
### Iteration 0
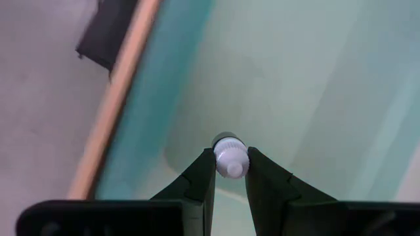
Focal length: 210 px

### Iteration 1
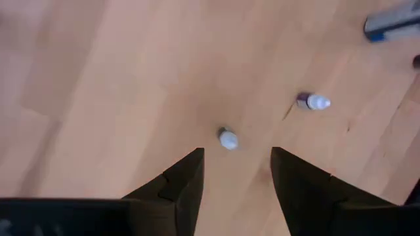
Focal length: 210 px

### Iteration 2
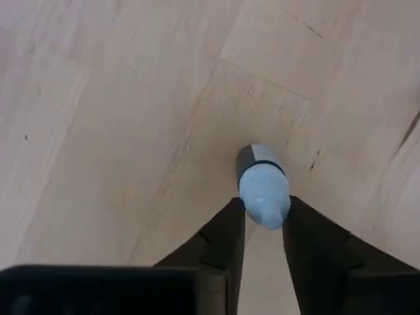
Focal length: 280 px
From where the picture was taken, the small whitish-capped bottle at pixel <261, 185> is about 3 inches away.
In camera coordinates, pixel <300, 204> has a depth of 4 inches.
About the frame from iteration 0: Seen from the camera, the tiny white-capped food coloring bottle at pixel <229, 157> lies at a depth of 4 inches.
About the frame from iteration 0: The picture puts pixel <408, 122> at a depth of 6 inches.
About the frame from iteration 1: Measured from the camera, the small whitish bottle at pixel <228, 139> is 9 inches away.
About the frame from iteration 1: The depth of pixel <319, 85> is 11 inches.
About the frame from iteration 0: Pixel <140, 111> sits 6 inches from the camera.
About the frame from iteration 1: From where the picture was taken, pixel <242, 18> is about 9 inches away.
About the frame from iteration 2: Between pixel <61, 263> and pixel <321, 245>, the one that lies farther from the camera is pixel <61, 263>.
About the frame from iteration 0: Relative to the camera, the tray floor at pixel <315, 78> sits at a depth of 5 inches.
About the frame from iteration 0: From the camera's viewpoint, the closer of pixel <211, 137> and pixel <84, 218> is pixel <84, 218>.
